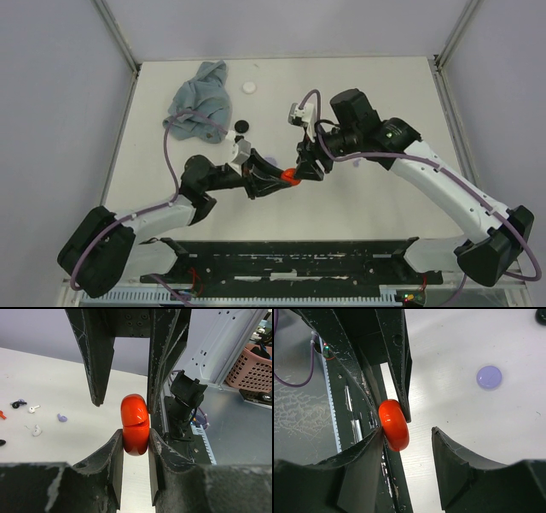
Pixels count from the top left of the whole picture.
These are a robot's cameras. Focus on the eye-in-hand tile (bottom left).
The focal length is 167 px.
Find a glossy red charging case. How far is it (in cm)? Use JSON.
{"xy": [135, 424], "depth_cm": 11.9}
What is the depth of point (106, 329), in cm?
14.3
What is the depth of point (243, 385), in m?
0.749
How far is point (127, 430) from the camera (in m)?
0.121
